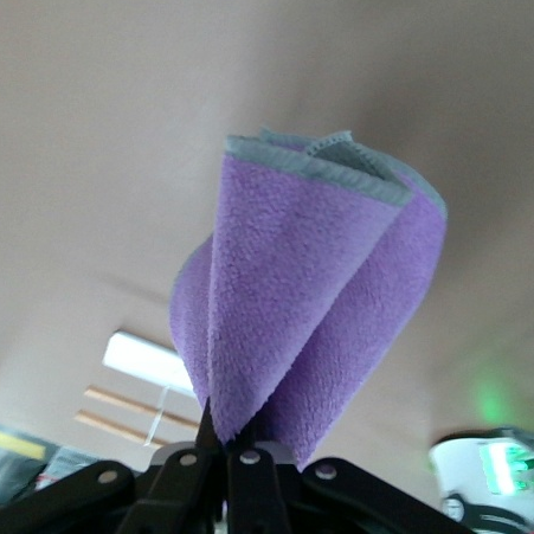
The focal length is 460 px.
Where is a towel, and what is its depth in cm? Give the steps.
Pixel: (310, 274)
Endpoints: (253, 417), (354, 141)
Size in the image = √((354 − 253)² + (417 − 141)²) = 294 px
Real size ≈ 8.8 cm
Depth = focal length × real size ÷ size in the image = 460 × 8.8 ÷ 294 = 13.8 cm
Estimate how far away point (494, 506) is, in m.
0.735
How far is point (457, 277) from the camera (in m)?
0.543
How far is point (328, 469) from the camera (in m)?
0.109
